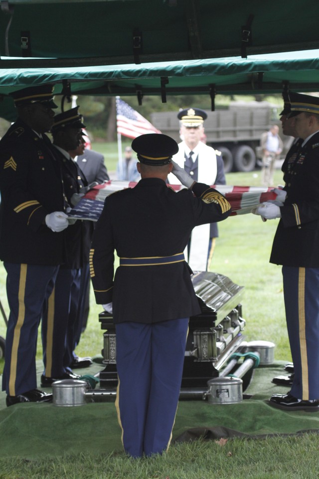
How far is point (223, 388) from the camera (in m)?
8.742
